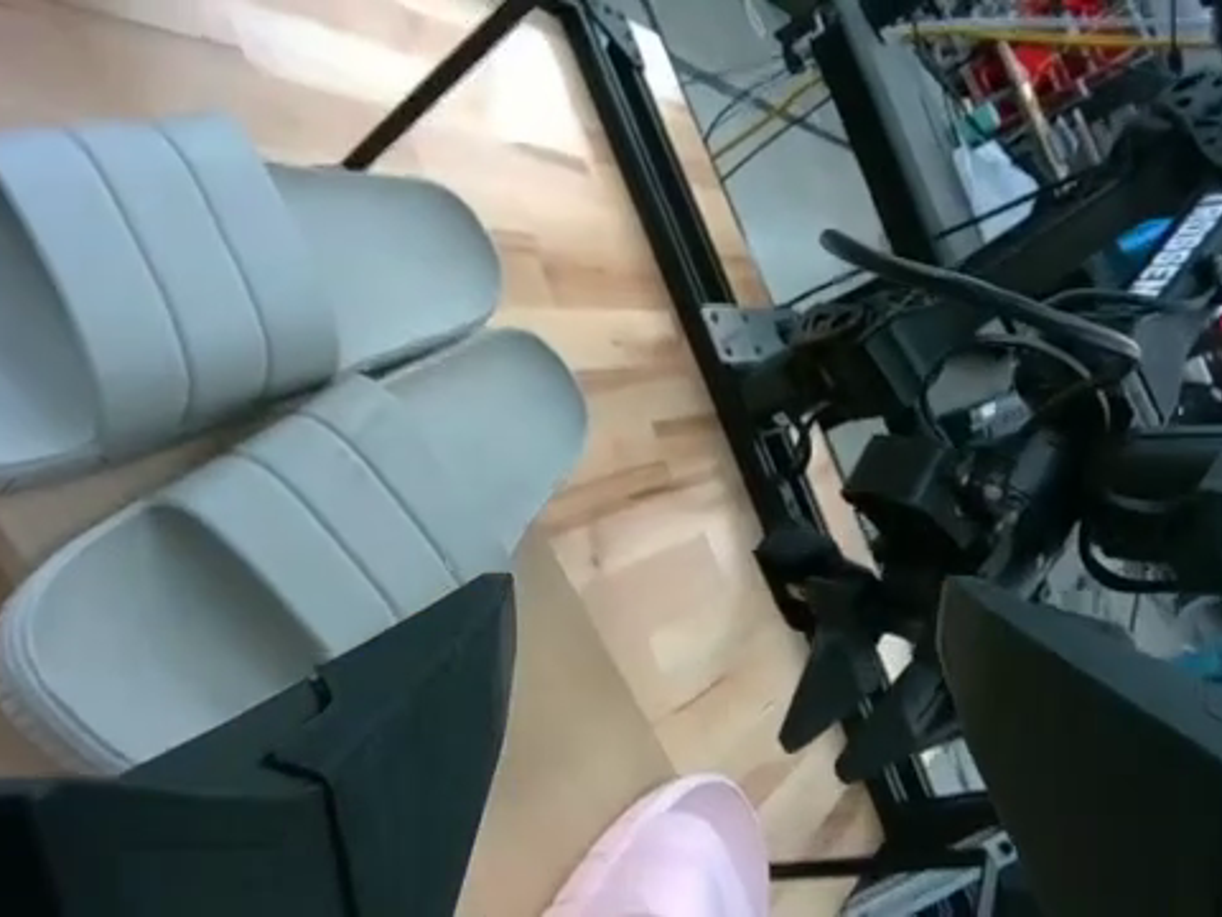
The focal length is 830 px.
- Edge to edge, how wide is the wide strap located at <148, 205>? Reply in plain English.
- Somewhere near 72 mm.
- what is distance of the wide strap located at <148, 205> to the camera
Reply in plain English.
- Roughly 239 mm from the viewpoint.
